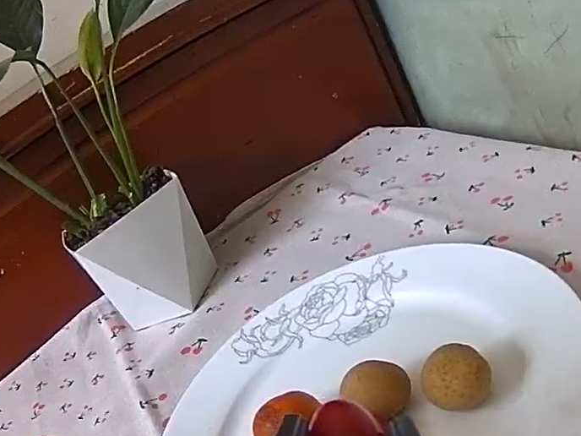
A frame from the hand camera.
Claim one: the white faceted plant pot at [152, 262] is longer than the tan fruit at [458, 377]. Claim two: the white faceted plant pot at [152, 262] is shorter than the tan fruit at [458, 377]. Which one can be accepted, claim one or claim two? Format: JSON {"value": "claim one"}
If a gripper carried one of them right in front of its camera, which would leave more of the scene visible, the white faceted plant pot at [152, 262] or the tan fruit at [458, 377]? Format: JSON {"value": "the tan fruit"}
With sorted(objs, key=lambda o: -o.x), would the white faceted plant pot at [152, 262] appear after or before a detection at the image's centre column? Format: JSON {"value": "after"}
